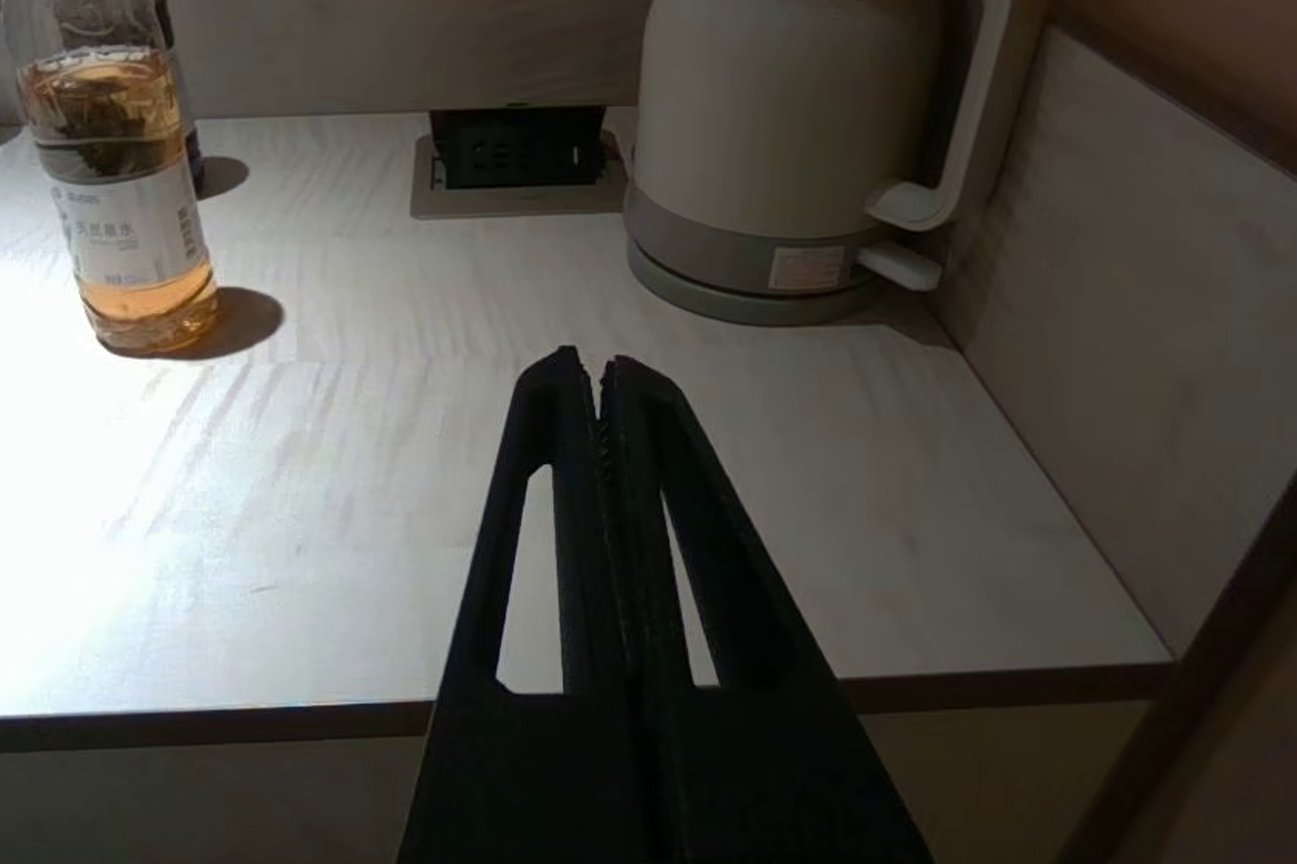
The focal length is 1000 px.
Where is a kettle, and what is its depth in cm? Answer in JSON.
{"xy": [778, 205], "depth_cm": 46.1}
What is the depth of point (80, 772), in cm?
32.9
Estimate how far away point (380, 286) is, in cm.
53.6
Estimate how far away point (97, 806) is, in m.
0.340
